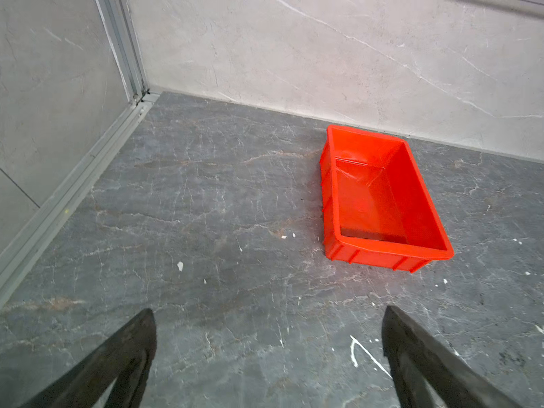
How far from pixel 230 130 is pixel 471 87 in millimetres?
462

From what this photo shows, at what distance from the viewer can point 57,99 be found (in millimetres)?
318

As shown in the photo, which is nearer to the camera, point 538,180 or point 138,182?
point 138,182

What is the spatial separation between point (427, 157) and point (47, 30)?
2.073 feet

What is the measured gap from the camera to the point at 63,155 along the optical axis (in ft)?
1.14

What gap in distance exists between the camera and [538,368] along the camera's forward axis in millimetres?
260

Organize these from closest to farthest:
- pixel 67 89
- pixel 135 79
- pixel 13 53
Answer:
1. pixel 13 53
2. pixel 67 89
3. pixel 135 79

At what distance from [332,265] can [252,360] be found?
5.29 inches

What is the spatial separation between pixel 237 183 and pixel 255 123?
14.5 cm

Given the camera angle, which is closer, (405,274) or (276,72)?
(405,274)

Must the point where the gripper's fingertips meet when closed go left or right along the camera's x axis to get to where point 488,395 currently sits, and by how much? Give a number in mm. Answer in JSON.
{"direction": "right", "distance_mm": 51}

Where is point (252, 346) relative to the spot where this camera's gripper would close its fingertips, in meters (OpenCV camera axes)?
(-0.017, 0.085, 0.136)

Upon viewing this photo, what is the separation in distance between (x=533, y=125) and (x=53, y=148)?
0.88 metres

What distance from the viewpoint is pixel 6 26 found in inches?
9.51

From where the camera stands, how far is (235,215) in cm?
31.5

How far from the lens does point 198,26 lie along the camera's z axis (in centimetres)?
39.1

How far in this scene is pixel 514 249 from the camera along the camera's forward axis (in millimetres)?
350

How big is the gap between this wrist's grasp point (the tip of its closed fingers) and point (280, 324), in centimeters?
16.8

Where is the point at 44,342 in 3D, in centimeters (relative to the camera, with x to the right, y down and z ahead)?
(-20.7, 11.8, 21.1)

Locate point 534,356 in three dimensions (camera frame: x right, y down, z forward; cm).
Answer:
(29.3, 16.0, 26.6)

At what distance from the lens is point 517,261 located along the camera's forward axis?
1.109 feet

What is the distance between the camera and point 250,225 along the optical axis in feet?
1.01

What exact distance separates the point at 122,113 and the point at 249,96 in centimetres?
25.7

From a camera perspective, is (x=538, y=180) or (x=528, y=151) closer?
(x=538, y=180)

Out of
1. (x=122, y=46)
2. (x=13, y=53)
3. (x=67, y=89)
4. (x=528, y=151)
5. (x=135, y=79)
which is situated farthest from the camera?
(x=528, y=151)

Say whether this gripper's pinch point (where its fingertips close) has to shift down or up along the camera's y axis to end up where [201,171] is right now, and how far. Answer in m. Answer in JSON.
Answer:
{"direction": "up", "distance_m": 0.094}

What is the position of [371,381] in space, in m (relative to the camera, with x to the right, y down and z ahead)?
(0.097, 0.161, 0.231)
